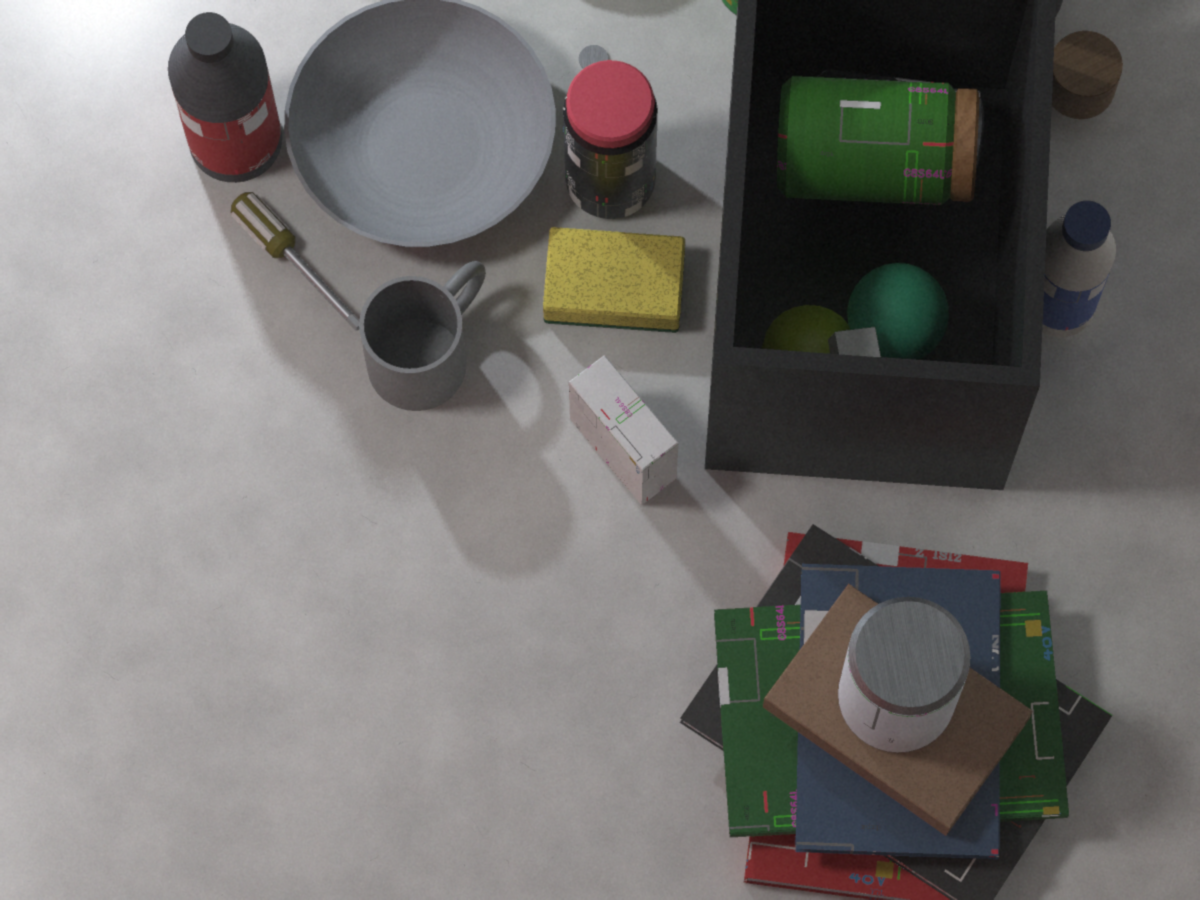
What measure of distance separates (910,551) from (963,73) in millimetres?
342

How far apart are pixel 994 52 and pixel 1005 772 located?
49.1 cm

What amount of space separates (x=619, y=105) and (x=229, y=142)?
26.9cm

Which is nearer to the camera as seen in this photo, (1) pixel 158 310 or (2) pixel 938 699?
(2) pixel 938 699

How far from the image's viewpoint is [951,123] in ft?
7.63

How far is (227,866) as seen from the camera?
93.59 inches

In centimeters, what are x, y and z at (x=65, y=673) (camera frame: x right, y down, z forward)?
(-35.2, 14.7, 241.6)

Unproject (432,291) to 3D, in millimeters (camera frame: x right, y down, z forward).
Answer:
(-111, -105, 2425)

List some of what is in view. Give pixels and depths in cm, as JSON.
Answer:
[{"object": "box", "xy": [623, 430], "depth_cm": 238.1}, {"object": "jar", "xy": [877, 141], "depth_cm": 232.3}]

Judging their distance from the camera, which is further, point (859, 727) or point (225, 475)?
point (225, 475)

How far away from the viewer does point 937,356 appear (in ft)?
8.13

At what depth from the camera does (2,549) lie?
2.44 metres

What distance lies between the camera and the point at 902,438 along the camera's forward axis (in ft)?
7.75

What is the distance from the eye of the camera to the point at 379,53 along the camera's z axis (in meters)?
2.53

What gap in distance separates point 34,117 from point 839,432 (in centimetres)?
61.2

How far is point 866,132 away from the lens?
232.4cm

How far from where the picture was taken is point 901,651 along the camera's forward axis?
7.296ft
